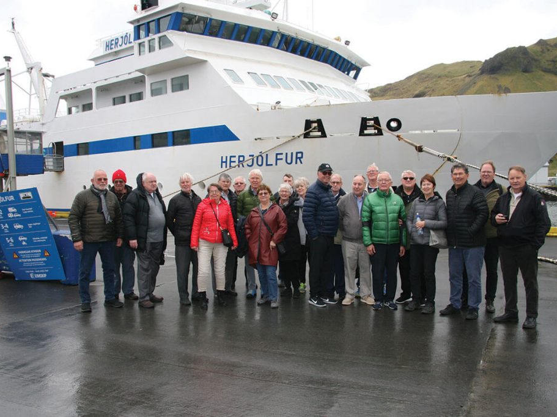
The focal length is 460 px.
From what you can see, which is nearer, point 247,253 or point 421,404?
point 421,404

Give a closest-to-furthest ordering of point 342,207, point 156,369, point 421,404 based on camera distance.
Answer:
point 421,404 → point 156,369 → point 342,207

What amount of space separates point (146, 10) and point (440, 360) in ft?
45.3

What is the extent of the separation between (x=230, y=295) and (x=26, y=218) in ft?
10.7

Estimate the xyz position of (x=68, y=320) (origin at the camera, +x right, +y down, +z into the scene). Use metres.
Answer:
(-2.33, 1.24, 5.13)

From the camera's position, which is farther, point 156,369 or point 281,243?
point 281,243

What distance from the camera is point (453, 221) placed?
4.93 meters

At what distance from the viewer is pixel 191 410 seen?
302 centimetres

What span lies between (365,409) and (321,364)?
835mm

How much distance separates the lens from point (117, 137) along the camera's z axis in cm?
1553

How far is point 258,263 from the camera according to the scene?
5.63 metres

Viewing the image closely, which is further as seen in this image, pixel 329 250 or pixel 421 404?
pixel 329 250

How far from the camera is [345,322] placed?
488cm

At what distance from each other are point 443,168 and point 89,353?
8.80m

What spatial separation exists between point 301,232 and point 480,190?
2.20m

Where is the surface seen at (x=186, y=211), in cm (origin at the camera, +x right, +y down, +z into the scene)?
(-113, 4, 564)

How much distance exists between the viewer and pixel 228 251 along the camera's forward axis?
604 centimetres

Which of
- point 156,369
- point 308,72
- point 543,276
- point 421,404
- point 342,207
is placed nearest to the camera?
point 421,404

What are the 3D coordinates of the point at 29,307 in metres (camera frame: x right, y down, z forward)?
(-3.06, 1.22, 5.67)

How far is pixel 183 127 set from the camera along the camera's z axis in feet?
44.3

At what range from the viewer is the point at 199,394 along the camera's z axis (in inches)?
128

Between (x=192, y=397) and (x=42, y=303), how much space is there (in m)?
3.60

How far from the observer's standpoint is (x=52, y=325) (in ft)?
16.2
